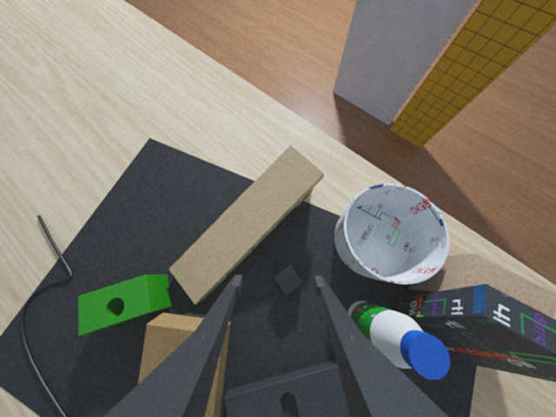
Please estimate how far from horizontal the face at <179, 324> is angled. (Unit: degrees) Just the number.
76

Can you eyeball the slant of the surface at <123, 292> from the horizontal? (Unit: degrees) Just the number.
0

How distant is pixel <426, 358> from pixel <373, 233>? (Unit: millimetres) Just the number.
180

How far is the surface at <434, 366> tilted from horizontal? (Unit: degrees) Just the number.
0

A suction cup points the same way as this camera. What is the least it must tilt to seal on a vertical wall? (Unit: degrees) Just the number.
72

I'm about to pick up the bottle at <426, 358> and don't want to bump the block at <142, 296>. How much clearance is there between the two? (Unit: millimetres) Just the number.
253

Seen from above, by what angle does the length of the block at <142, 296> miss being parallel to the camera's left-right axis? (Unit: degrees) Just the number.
18

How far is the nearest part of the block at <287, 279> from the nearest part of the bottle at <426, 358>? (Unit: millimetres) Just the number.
75

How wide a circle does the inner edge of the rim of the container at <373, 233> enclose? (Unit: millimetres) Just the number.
119

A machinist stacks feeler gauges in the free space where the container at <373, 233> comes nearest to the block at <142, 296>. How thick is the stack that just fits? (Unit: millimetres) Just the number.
255

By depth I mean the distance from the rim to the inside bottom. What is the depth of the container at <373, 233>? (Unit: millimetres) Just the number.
69

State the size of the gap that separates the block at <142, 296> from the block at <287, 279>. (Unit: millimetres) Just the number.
156

